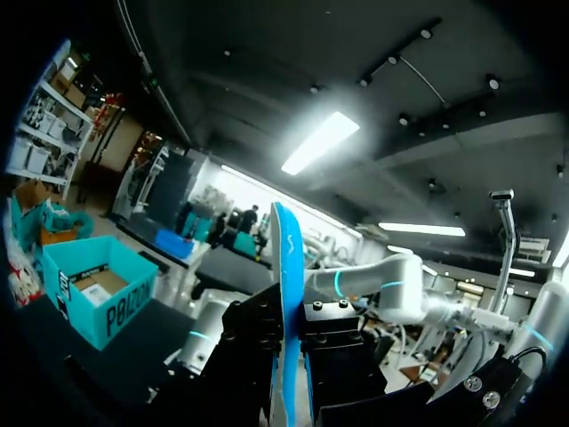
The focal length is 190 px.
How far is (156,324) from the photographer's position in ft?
1.526

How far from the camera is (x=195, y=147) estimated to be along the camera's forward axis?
474.5 centimetres

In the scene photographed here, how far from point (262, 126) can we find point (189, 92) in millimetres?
1805

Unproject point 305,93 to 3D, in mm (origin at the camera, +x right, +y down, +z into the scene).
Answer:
(219, -1683, 2138)

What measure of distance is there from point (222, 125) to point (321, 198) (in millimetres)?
3071

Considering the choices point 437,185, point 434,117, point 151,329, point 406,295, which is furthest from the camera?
point 437,185

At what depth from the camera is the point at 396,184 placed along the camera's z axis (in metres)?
2.903

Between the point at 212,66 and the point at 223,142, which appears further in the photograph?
the point at 223,142

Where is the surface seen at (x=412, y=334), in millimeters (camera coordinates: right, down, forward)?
(2593, 2441, 2732)

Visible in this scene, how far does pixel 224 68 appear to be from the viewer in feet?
6.745

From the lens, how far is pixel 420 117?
155.2 centimetres

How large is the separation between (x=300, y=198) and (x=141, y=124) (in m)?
4.834

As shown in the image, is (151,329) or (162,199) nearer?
(151,329)

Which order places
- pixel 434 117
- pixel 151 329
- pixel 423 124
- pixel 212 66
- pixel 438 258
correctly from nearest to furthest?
pixel 151 329 → pixel 434 117 → pixel 423 124 → pixel 212 66 → pixel 438 258

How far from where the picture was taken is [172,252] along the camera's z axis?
1.384m

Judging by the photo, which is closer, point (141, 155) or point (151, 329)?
point (151, 329)

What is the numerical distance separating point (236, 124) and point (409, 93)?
3.317 m

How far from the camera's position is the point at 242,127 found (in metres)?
3.583

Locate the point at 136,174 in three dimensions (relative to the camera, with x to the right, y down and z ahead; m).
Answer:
(-3.903, -1.114, 3.537)

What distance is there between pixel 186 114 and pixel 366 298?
5.309 meters

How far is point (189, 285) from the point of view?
4.554 ft

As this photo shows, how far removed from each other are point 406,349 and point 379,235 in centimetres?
320.0

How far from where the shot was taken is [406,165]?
2.520 metres
